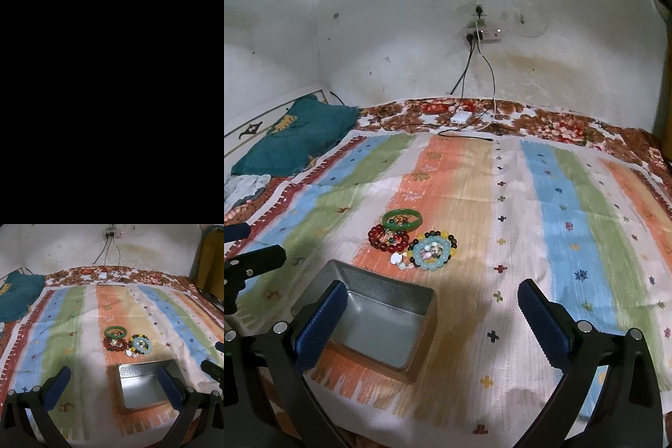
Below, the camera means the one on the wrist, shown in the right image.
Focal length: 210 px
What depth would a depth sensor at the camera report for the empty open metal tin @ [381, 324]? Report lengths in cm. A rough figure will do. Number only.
23
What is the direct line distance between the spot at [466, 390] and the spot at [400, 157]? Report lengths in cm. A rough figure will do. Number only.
60
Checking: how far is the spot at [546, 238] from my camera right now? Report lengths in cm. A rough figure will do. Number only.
34
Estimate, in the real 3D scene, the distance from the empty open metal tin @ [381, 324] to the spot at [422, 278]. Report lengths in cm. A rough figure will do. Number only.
9
